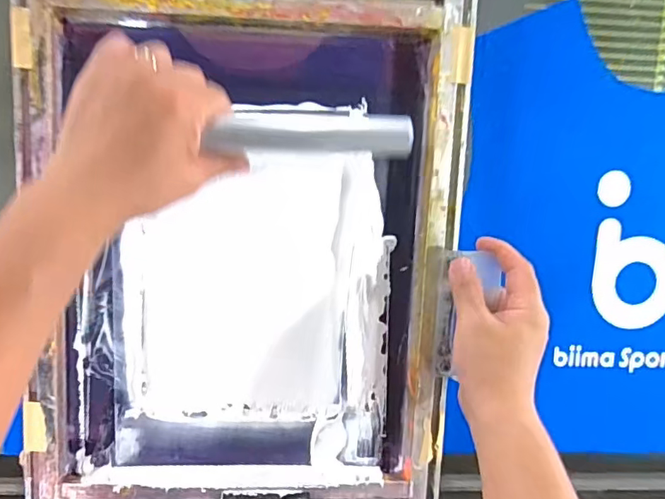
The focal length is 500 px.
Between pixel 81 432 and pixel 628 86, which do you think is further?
pixel 628 86

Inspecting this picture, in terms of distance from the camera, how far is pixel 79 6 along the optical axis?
42.5 cm

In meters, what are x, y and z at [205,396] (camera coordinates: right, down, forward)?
(-0.124, 0.144, 0.463)

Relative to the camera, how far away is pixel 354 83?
50.6 centimetres

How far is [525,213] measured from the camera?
555 mm

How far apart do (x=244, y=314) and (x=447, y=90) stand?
10.74 inches

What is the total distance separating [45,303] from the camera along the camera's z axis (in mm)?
255

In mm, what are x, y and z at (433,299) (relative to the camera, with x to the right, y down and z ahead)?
(90, 49, 490)

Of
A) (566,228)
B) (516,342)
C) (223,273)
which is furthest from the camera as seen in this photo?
(566,228)

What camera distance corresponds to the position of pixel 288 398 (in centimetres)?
48.2

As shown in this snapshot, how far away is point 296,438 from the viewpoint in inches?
19.02

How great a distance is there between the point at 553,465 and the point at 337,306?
22.1 centimetres

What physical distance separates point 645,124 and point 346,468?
449 mm

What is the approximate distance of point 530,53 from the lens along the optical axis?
0.55 metres

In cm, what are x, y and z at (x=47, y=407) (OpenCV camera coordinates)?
(-25.5, 14.0, 39.9)

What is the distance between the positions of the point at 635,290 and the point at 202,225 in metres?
0.44

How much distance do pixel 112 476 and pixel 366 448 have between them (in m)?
0.25

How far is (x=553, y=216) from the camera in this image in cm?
55.7

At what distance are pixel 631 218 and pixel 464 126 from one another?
8.04 inches

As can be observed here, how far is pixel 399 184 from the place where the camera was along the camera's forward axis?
0.51 m

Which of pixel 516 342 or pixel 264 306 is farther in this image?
pixel 264 306

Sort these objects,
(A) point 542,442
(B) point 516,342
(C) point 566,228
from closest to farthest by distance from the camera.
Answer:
(A) point 542,442, (B) point 516,342, (C) point 566,228
